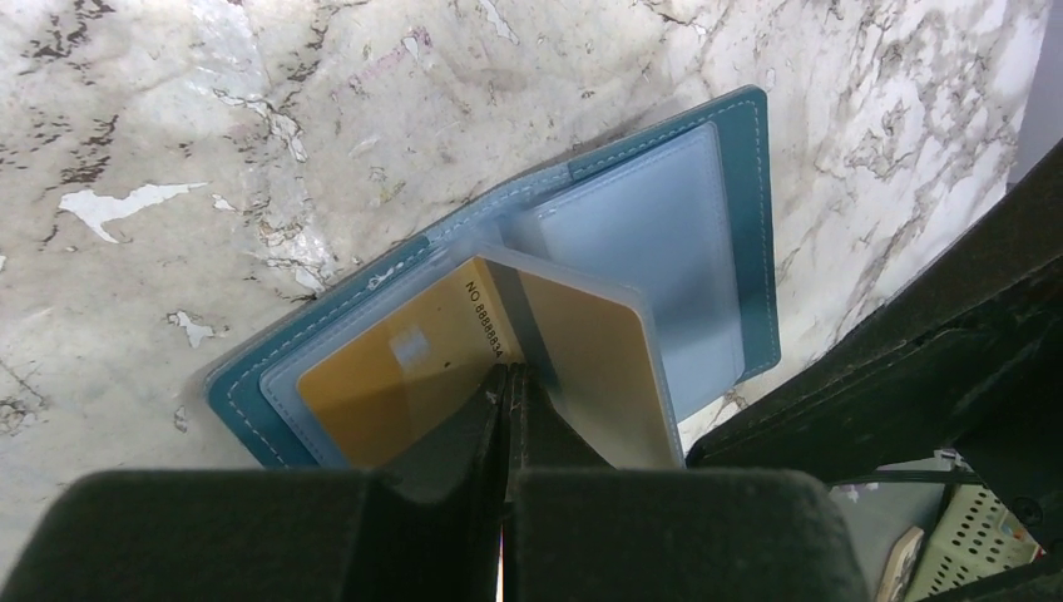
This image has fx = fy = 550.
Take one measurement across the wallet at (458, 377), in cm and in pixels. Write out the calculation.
Real size ≈ 15.7 cm
Edge pixels: (255, 458), (772, 253)
Size in the image = √((772 - 255)² + (458 - 253)²) = 556 px
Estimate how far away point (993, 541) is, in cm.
61.4
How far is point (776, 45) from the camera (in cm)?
20.3
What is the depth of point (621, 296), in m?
0.103
